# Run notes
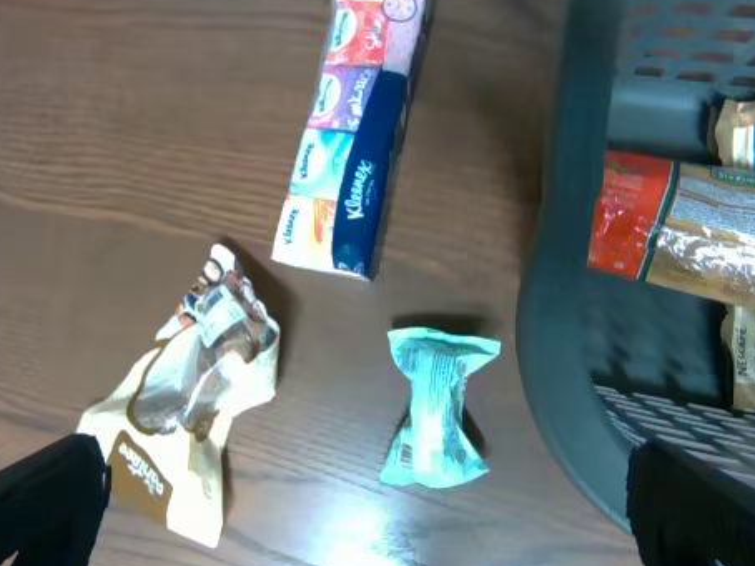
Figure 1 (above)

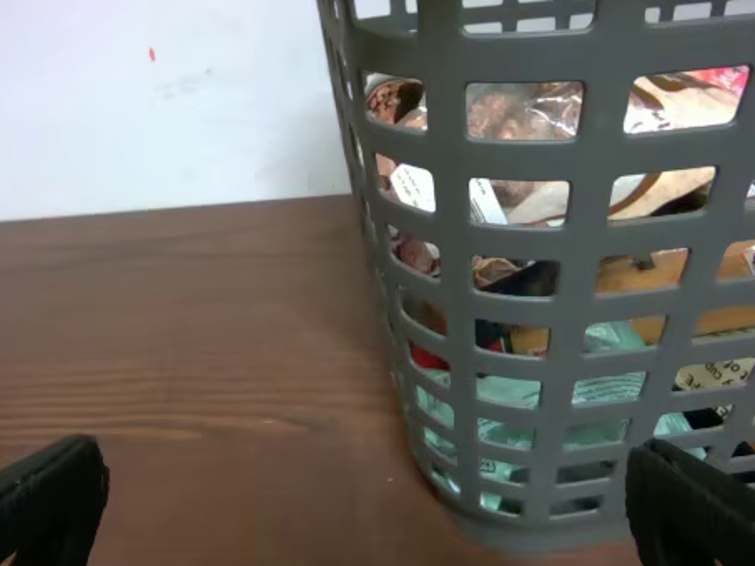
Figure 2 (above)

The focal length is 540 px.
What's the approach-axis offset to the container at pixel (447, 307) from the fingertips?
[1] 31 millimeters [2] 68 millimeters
2
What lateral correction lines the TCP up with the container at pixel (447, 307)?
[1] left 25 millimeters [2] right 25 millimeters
2
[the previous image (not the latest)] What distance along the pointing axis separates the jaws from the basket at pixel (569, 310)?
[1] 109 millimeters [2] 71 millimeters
2
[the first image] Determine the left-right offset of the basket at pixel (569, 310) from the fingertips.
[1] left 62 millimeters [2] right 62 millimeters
2
